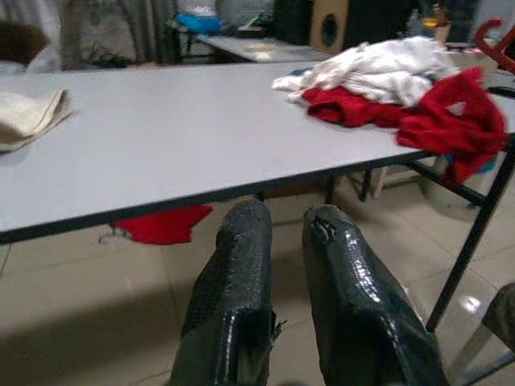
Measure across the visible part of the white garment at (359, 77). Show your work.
Real size ≈ 35.1 cm
Opposite edges: (280, 89), (453, 65)
Apparent size = sqrt((453 - 280)^2 + (89 - 65)^2) = 175 px
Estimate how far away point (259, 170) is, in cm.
41.3
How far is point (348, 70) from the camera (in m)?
0.587
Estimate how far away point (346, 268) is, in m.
0.066
